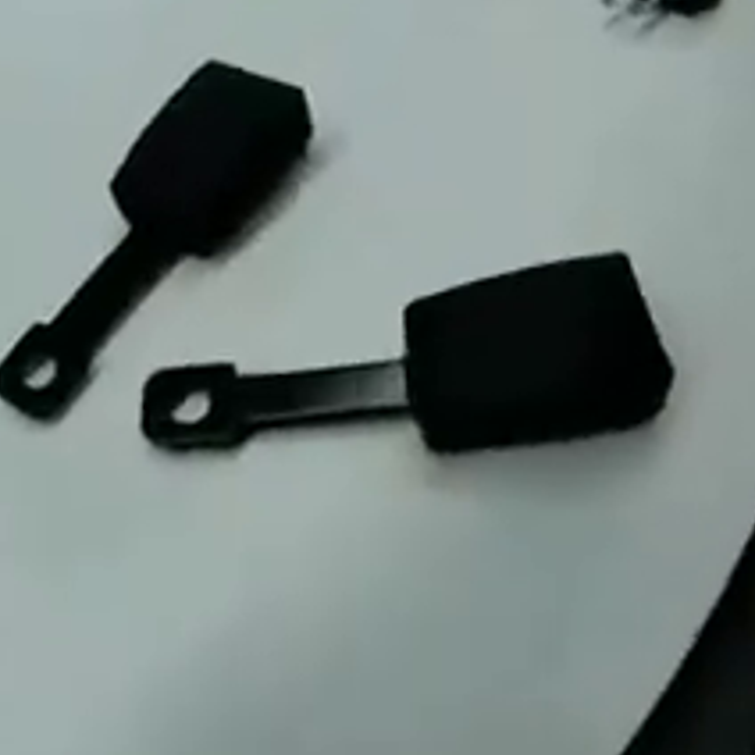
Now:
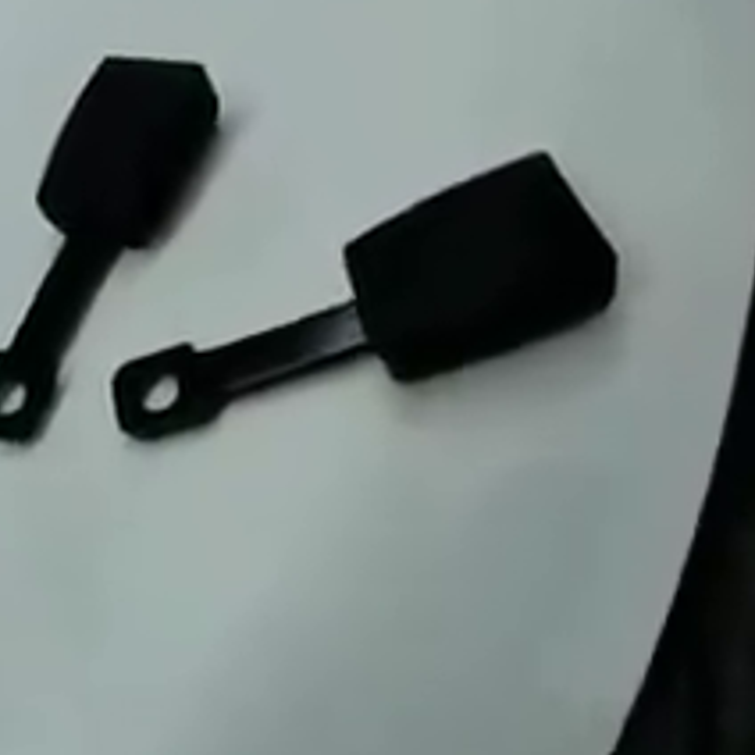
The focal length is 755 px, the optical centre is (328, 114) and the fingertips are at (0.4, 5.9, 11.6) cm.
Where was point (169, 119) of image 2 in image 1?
[259, 135]
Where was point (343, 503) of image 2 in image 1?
[349, 553]
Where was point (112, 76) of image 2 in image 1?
[212, 81]
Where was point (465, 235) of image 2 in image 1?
[527, 320]
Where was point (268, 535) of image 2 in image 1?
[268, 567]
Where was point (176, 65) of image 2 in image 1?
[278, 84]
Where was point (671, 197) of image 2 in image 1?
[735, 322]
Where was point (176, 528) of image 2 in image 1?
[189, 536]
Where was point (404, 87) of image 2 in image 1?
[498, 154]
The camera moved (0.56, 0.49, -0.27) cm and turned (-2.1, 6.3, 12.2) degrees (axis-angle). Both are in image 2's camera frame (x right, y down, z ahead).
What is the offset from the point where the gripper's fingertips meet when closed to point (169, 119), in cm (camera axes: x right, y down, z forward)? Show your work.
In image 1: (259, 135)
Lens distortion: too large to triangulate
Estimated depth ≈ 27.7 cm
Right of the camera = (x - centre x) · depth / focal length = (169 - 328) · 27.7 / 755 = -5.8 cm
Down from the camera = (y - centre y) · depth / focal length = (119 - 114) · 27.7 / 755 = 0.2 cm
From the fingertips = (right, down, depth) - fingertips = (-5.8, 0.2, 27.7) - (0.4, 5.9, 11.6) = (-6.2, -5.7, 16.1) cm
Would closing now pinch that exact spot? no
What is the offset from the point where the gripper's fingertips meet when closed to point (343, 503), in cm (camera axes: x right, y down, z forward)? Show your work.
In image 1: (349, 553)
Lens distortion: too large to triangulate
Estimated depth ≈ 19.7 cm
Right of the camera ≈ 0.4 cm
Down from the camera ≈ 11.2 cm
From the fingertips = (right, down, depth) - fingertips = (0.4, 11.2, 19.7) - (0.4, 5.9, 11.6) = (0.0, 5.3, 8.1) cm
Would closing now pinch that exact spot? no
